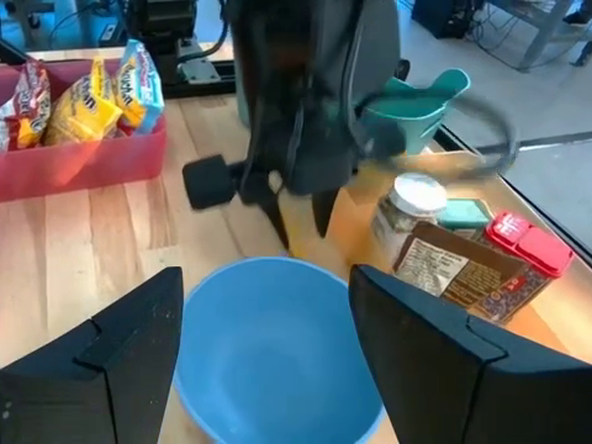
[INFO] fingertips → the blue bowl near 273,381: 9.3 inches
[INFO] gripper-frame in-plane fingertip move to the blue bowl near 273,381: right: 0.7 inches and down: 6.9 inches
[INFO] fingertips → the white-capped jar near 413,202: 10.2 inches
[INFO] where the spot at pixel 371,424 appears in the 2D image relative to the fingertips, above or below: below
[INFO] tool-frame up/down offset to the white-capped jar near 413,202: down: 1.9 inches
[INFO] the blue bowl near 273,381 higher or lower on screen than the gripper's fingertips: lower
